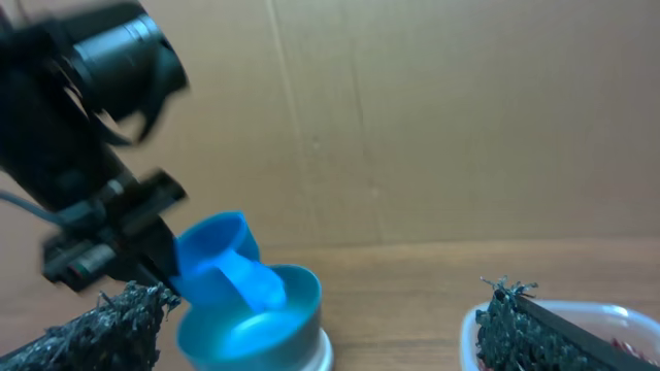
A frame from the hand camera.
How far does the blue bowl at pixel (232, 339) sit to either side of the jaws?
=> 12 cm to the left
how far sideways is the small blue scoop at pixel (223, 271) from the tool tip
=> 8 cm to the left
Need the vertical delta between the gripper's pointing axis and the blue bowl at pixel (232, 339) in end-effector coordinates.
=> 29 cm down
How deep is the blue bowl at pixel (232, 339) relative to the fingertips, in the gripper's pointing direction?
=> 23 cm
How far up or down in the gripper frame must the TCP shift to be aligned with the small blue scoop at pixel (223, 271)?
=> 10 cm down
